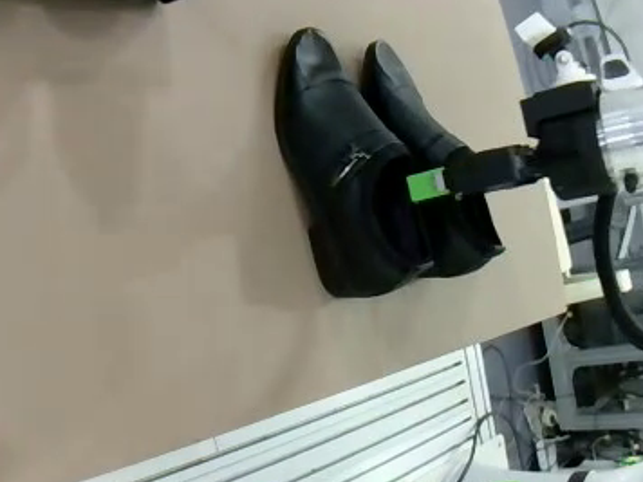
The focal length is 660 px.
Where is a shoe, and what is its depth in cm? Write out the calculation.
Pixel: (351, 166)
Edges: (292, 177), (401, 143)
Apparent size = sqrt((401 - 292)^2 + (177 - 143)^2) = 114 px
Actual size: about 10.7 cm
Depth = focal length * actual size / apparent size = 660 * 10.7 / 114 = 61.9 cm
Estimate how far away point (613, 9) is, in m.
3.406
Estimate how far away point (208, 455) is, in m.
0.681
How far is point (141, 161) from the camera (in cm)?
50.1
